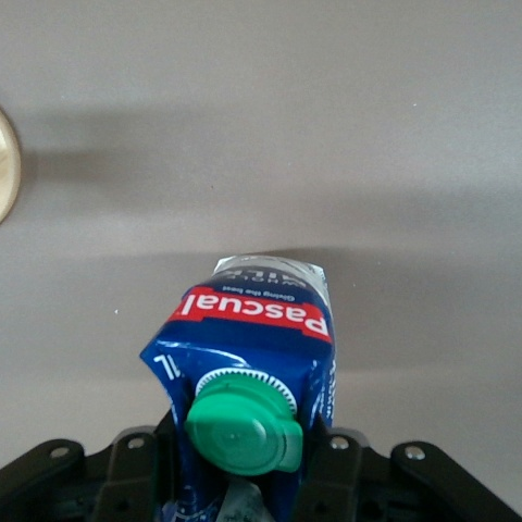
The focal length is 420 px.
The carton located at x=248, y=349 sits 12.2cm from the camera.
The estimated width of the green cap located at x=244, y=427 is 3.3cm.
